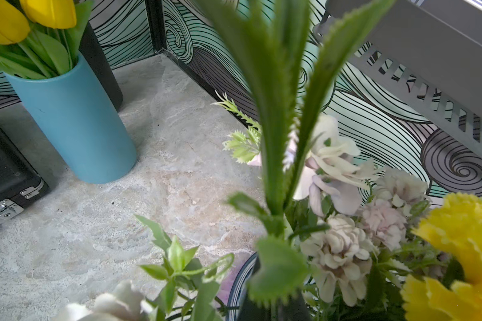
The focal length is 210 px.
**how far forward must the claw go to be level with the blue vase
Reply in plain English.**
7.9 inches.

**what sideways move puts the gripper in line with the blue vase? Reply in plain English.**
About 10.7 inches left.

